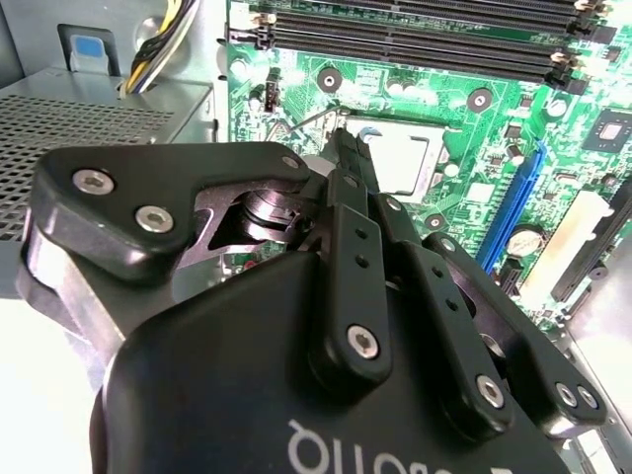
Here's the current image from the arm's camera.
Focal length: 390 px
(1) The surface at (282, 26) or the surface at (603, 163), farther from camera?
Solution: Looks like the surface at (603, 163).
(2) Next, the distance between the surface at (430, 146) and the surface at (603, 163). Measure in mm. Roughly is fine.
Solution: Around 98 mm.
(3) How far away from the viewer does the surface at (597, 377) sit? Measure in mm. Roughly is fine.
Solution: Close to 266 mm.
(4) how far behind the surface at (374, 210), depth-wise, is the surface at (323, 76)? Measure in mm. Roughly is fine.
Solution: The surface at (323, 76) sits 57 mm further back.
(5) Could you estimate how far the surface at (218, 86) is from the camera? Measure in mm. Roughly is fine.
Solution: Approximately 203 mm.
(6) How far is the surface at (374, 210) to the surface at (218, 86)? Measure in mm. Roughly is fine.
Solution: Approximately 121 mm.
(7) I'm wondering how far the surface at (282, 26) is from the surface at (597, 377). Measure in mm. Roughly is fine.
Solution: ~298 mm
